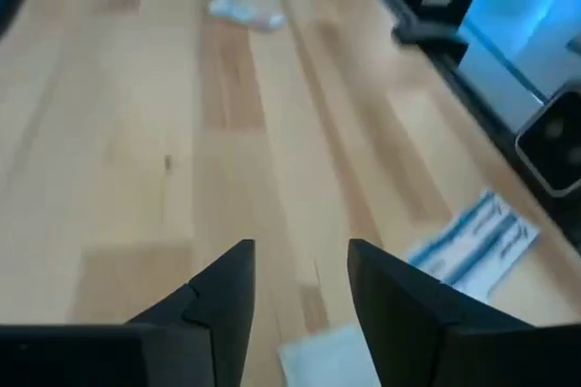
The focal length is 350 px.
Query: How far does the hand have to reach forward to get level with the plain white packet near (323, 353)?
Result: Close to 9 mm.
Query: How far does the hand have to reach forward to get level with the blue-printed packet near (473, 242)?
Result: Close to 60 mm.
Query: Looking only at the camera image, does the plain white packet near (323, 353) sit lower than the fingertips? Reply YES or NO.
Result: YES.
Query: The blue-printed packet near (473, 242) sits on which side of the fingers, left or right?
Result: The answer is right.
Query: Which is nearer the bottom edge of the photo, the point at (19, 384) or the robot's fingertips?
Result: The point at (19, 384) is closer to the bottom edge than the robot's fingertips.
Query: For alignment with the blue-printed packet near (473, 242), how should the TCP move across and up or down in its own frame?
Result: It's 91 mm right and 25 mm down in the gripper's frame.
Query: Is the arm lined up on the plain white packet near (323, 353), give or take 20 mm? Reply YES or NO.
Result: NO
